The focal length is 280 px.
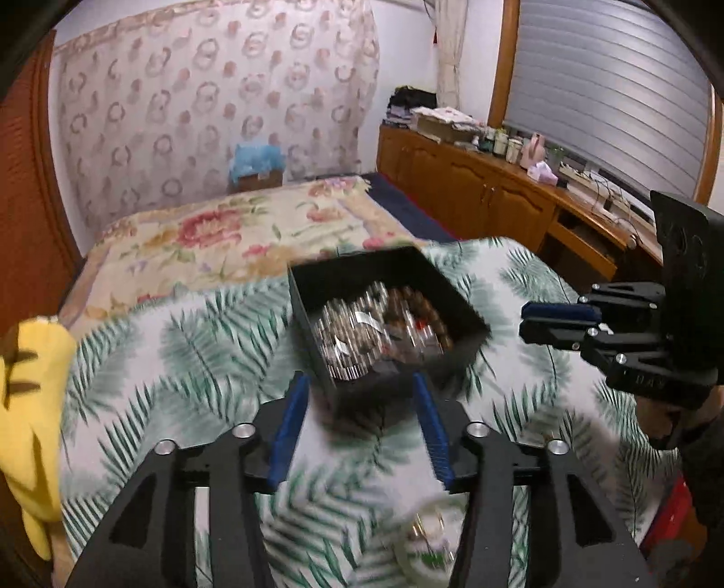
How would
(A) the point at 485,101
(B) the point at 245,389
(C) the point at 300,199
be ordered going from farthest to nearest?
(A) the point at 485,101, (C) the point at 300,199, (B) the point at 245,389

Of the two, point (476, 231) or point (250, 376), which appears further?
point (476, 231)

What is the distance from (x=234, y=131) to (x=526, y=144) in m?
1.868

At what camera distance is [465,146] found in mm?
1405

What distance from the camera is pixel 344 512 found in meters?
0.147

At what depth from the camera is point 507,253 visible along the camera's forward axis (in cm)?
40.2

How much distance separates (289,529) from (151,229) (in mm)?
1204

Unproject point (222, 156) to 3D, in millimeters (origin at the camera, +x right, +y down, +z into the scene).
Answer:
(-952, -1041, 1531)

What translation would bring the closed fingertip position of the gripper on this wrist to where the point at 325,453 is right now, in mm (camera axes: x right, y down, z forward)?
(-26, 69, 46)

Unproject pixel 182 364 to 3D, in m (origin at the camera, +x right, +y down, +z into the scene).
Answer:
(-0.163, 0.051, 0.211)

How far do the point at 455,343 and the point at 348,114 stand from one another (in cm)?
206.9

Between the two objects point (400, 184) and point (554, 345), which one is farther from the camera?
point (400, 184)

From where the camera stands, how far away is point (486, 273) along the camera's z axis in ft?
1.154

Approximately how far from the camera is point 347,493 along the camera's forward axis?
0.157m

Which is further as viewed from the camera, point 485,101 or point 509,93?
point 485,101

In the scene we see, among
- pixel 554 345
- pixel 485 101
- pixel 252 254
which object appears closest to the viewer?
pixel 554 345

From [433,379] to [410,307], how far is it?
87mm

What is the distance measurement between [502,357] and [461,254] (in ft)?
0.575

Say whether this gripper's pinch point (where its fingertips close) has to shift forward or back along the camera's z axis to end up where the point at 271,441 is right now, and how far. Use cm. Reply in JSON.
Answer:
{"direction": "back", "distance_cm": 5.6}

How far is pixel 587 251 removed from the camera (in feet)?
2.975

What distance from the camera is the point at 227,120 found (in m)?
1.382

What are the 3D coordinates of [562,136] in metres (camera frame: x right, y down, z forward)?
(1.222, -1.045, 1.114)

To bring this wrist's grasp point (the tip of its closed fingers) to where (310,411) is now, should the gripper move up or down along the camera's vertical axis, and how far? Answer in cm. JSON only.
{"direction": "down", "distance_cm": 4.4}

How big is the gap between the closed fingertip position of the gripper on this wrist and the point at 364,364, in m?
0.087

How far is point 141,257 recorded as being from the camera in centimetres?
75.5

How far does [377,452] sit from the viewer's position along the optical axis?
0.181 meters
